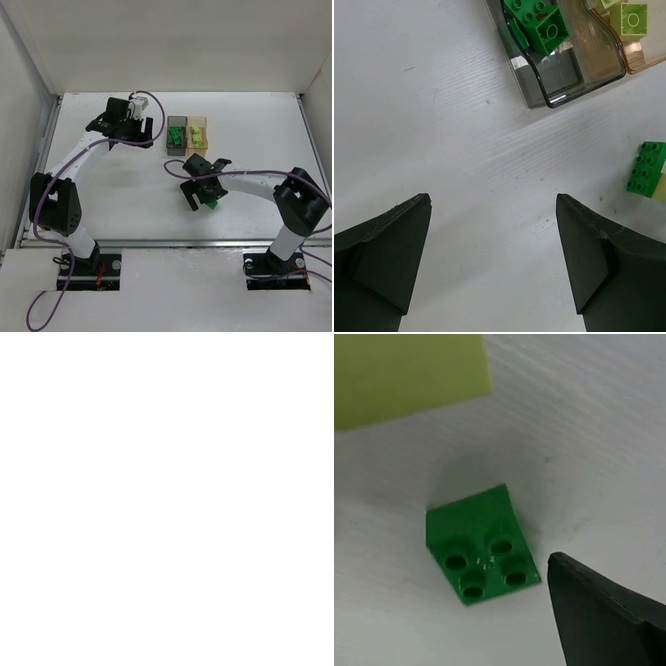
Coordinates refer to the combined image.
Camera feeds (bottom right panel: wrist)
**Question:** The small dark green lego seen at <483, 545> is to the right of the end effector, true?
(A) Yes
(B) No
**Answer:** (A) Yes

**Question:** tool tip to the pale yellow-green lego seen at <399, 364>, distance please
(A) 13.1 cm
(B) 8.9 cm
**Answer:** (B) 8.9 cm

